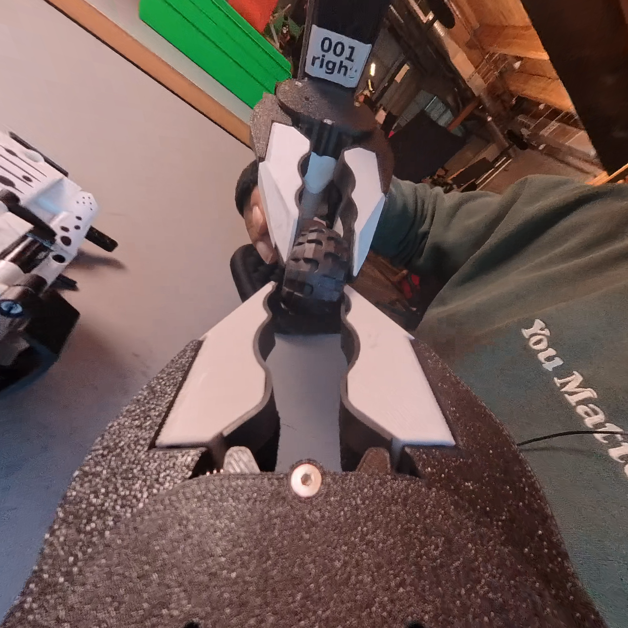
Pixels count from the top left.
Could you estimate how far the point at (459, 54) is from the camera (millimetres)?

about 4497 millimeters

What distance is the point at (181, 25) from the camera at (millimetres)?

about 488 millimeters

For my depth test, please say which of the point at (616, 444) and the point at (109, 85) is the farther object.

the point at (109, 85)

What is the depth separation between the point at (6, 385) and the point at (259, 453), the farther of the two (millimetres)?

about 94 millimeters

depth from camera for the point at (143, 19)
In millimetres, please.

about 483 millimeters

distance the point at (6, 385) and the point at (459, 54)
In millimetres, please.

about 6775 millimeters

